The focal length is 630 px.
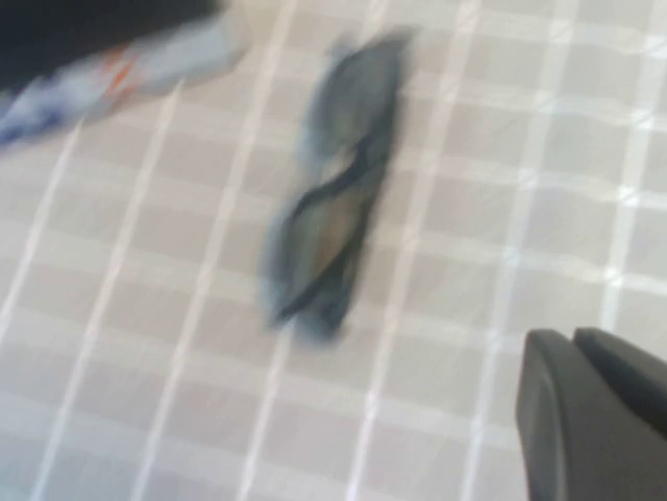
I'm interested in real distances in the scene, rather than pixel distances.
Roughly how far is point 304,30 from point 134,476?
25.2cm

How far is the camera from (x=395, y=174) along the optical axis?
32.9 centimetres

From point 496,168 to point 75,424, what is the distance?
24.6cm

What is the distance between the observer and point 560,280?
303 mm

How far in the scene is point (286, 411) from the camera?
0.302m

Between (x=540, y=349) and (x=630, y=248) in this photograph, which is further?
(x=630, y=248)

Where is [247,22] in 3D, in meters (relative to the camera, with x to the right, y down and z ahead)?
(-0.048, -0.139, 0.365)

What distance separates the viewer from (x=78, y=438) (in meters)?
0.312

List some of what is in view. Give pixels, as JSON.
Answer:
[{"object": "case", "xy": [105, 63]}, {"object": "glasses", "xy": [330, 224]}]

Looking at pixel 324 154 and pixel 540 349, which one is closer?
pixel 540 349

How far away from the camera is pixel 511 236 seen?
1.025 feet

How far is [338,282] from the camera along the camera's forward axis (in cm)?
31.5

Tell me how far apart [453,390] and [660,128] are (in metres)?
0.168

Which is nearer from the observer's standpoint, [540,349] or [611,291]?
[540,349]

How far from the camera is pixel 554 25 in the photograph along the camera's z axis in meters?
0.342

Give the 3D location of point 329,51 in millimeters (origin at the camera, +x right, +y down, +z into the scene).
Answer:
(-1, -118, 353)

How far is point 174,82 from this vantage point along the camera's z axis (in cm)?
35.2

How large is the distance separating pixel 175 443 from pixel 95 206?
13.4 centimetres
